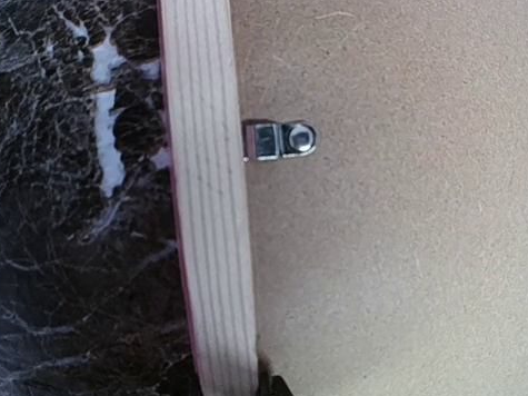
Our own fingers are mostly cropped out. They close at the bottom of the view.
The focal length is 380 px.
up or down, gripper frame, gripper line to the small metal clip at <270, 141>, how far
up 2.4 inches
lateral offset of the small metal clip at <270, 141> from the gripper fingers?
right 0.3 inches
